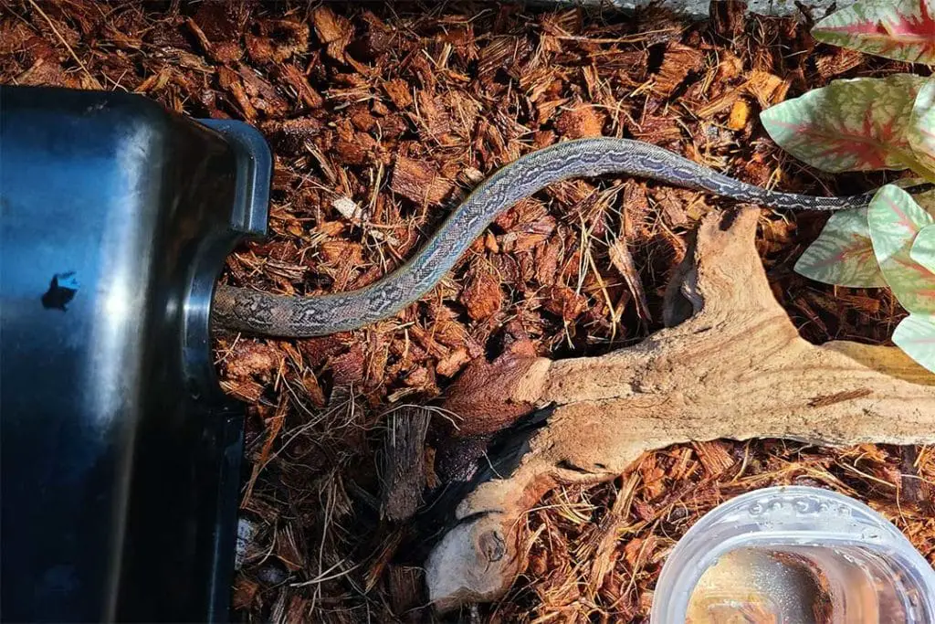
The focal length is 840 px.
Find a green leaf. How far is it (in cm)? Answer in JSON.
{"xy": [848, 124], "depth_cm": 38.2}
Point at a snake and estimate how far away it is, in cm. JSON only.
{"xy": [475, 222], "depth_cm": 38.4}
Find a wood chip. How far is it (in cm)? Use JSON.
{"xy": [404, 463], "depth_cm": 35.7}
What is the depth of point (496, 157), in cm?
39.5
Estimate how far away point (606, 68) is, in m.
0.400
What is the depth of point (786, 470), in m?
0.382
